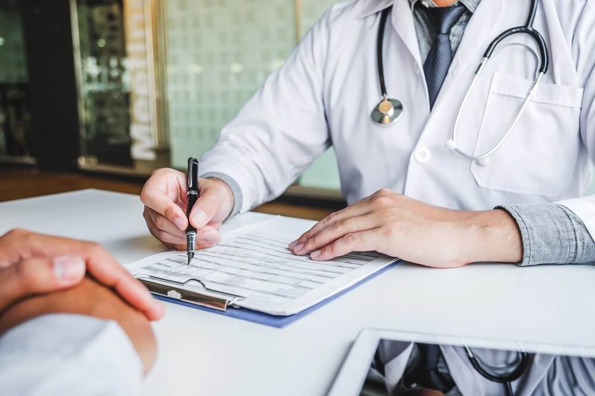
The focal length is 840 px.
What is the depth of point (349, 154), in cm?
157.3
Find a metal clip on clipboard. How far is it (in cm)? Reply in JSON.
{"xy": [190, 294], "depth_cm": 97.7}
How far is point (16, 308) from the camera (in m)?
0.74
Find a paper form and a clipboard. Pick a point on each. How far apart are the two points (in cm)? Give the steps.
Paper form: at (265, 269), depth ≈ 107.4 cm
Clipboard: at (231, 300), depth ≈ 95.2 cm
Gap across the image ≈ 4.2 cm
Depth gap = 107.4 - 95.2 = 12.2 cm
Total distance = √(gap across the image² + depth gap²) = √(4.2² + 12.2²) = 12.9 cm
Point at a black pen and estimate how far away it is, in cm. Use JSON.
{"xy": [191, 203], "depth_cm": 122.8}
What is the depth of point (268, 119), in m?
1.62
